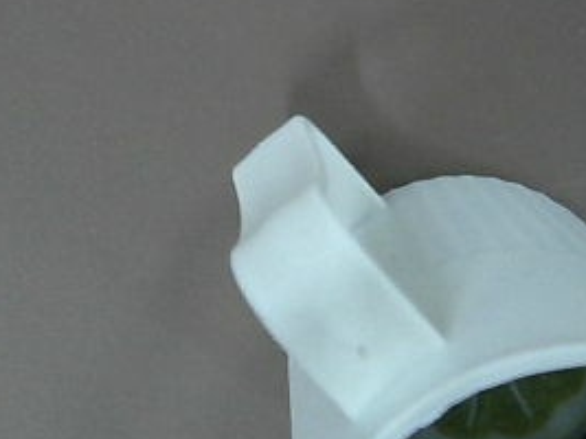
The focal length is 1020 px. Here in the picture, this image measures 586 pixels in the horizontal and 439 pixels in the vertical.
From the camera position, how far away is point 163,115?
22.2cm

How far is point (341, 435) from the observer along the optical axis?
14.9 cm

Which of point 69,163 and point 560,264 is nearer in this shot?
point 560,264

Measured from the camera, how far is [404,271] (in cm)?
16.7

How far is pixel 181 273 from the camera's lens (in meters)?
0.234

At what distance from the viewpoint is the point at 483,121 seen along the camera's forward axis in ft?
0.742

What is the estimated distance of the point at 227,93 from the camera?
8.71 inches

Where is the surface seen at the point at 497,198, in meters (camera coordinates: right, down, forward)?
(0.042, -0.004, 0.212)

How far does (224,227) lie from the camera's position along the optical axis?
231mm

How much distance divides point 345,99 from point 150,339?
71 mm

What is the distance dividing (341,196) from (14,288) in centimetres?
9.7

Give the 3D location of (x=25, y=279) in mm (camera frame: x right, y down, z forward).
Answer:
(-61, 14, 232)

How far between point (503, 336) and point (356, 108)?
8.9cm

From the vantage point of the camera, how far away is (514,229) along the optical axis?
0.189 meters

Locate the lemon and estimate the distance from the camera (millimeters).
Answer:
(519, 413), 230 millimeters

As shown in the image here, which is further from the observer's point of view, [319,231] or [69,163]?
[69,163]

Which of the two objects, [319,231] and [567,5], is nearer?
[319,231]
